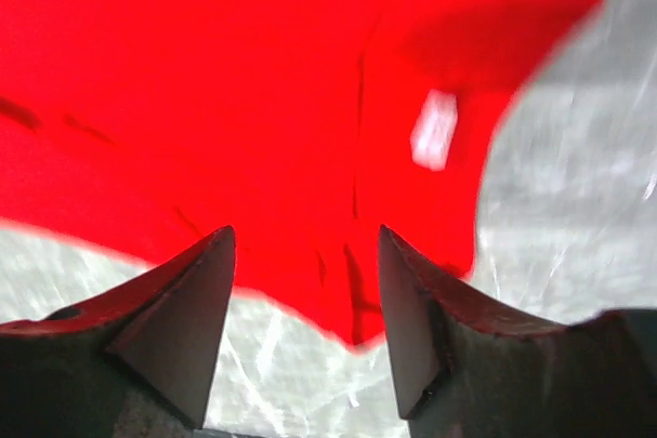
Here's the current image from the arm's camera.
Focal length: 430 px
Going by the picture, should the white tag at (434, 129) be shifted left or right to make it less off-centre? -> Left
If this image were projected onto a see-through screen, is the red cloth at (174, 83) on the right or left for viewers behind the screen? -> Right
